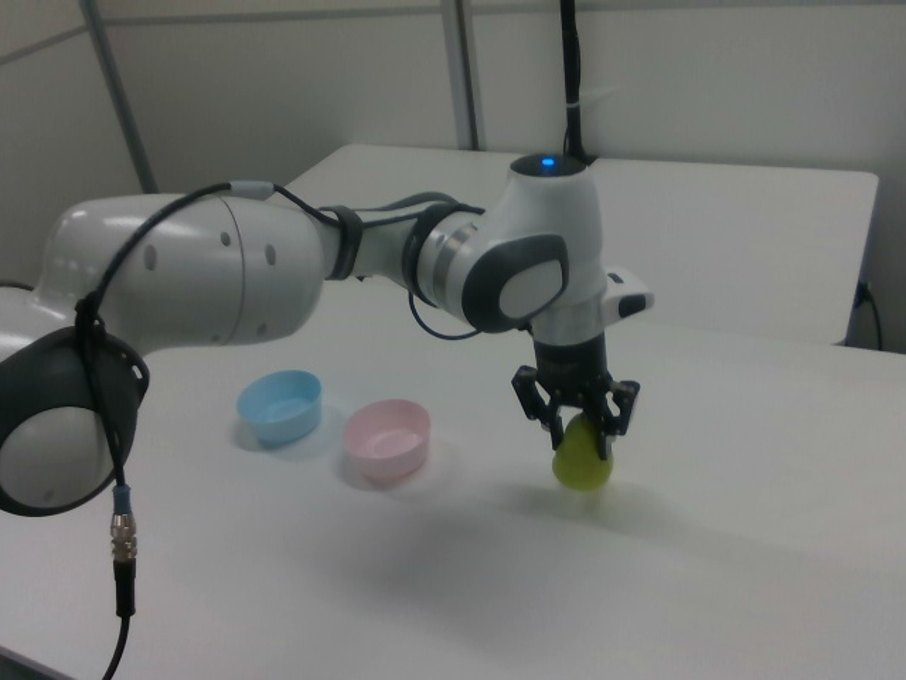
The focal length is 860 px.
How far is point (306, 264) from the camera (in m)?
0.620
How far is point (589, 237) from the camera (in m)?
0.789
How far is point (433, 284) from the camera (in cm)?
77.4
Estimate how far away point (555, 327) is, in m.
0.836
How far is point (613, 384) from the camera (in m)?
0.903
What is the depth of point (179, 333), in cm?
58.9
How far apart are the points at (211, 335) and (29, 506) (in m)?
0.160
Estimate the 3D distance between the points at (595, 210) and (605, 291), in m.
0.091
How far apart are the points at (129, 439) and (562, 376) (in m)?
0.462
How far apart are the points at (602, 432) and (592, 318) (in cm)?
16.0
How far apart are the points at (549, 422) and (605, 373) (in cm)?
10.1
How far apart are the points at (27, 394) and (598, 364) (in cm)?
55.1
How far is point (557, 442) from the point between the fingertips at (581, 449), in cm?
2.9
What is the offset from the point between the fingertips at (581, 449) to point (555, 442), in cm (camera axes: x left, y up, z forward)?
3.0, 0.8, -0.3
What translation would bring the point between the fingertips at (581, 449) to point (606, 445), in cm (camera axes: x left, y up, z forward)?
-2.4, 0.9, -3.1
